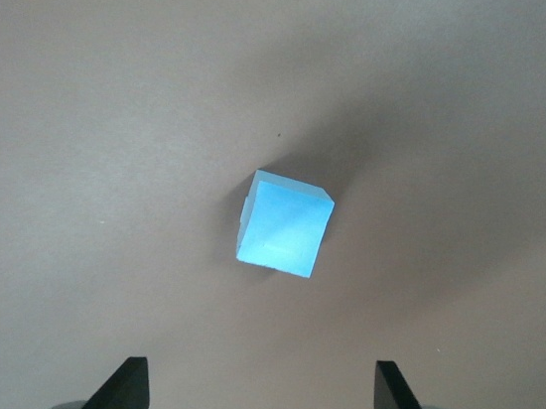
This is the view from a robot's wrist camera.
offset from gripper axis to the blue block - right: 1.0 cm; up: 7.0 cm
depth of the blue block - 27.5 cm
